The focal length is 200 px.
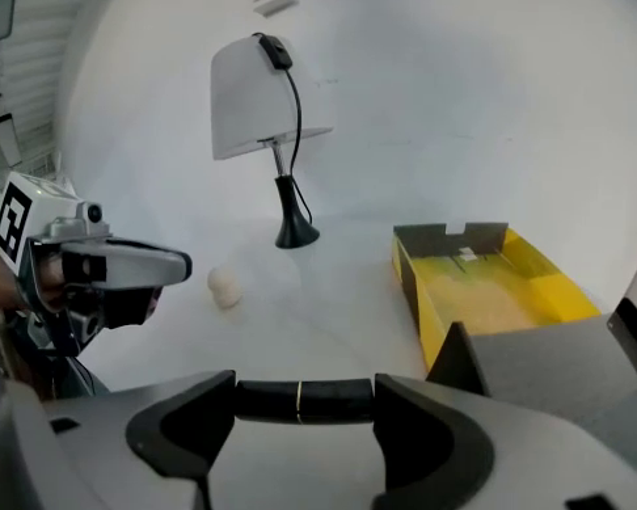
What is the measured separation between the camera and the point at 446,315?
191 mm

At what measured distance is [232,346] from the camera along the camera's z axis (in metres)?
0.205

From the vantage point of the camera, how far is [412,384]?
0.230 ft

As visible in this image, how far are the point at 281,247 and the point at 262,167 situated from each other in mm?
272

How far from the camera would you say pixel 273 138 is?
28.3 centimetres

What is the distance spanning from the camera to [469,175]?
36.1 cm

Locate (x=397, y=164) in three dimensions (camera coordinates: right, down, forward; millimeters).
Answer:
(175, -201, 412)

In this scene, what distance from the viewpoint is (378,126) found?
38.8 cm

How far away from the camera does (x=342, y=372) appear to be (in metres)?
0.162

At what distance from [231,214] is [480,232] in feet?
2.262

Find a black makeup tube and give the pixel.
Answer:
[332,400]

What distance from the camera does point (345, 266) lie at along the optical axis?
0.313 metres

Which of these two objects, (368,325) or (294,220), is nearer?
(368,325)

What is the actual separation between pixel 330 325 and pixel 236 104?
31.9 centimetres

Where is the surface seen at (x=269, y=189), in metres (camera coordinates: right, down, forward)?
(-0.140, -0.193, 0.558)

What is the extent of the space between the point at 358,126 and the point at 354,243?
262 mm

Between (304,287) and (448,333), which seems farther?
(304,287)

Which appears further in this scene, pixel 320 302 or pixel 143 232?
pixel 143 232
